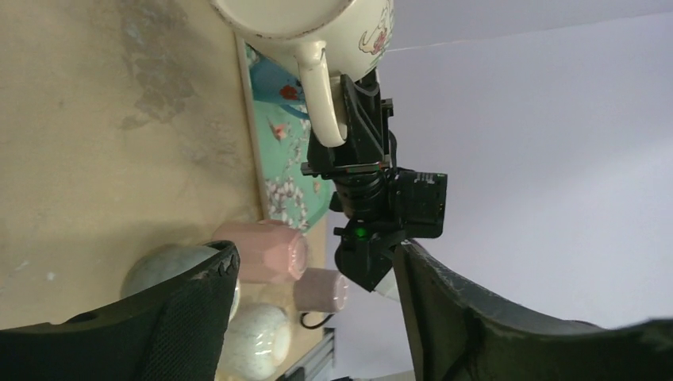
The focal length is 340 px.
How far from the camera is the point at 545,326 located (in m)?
0.063

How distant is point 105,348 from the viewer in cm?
6.3

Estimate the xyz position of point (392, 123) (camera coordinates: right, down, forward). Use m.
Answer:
(0.130, -0.180, 0.873)

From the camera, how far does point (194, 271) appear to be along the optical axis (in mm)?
111

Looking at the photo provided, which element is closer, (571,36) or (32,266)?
(32,266)

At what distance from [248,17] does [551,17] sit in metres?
0.852

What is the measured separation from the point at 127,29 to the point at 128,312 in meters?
0.348

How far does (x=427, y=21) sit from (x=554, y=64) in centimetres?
30.6

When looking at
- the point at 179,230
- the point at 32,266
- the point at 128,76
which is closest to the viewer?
the point at 32,266

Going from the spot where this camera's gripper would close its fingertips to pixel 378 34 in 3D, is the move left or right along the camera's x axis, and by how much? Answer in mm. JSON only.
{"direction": "right", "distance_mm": 31}

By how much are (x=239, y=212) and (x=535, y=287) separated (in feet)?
2.152

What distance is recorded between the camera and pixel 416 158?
0.847 metres

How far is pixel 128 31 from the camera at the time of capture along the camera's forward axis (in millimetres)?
327

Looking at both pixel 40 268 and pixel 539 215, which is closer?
pixel 40 268

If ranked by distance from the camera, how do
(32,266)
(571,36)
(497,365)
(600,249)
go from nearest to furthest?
(497,365), (32,266), (600,249), (571,36)

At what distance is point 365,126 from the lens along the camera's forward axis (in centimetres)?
26.0

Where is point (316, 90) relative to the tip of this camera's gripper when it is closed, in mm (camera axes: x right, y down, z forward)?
(-7, -84, 46)

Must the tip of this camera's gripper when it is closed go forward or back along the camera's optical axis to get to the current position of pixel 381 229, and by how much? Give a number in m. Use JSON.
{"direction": "forward", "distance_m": 0.237}

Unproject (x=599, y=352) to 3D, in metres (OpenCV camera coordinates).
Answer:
(0.033, 0.021, 0.044)

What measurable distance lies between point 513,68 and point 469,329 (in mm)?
871

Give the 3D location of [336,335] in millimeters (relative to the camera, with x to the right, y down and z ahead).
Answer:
(-12, 367, 882)

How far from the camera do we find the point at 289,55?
0.192m

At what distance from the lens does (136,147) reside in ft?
1.102

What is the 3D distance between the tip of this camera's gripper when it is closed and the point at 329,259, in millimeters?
747

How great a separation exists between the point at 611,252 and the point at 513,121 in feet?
1.132

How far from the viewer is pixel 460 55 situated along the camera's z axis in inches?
32.81

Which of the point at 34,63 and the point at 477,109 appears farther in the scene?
the point at 477,109
